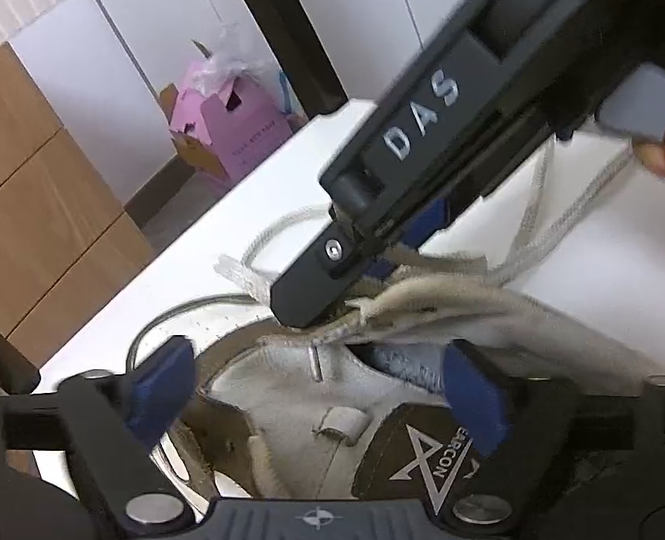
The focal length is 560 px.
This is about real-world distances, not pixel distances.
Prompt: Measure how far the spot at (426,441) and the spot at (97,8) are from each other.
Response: ~1143mm

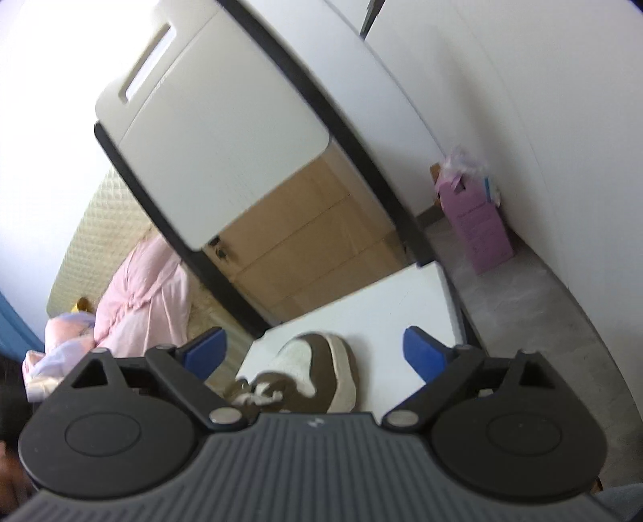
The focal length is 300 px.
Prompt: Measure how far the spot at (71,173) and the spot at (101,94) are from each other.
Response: ~1184mm

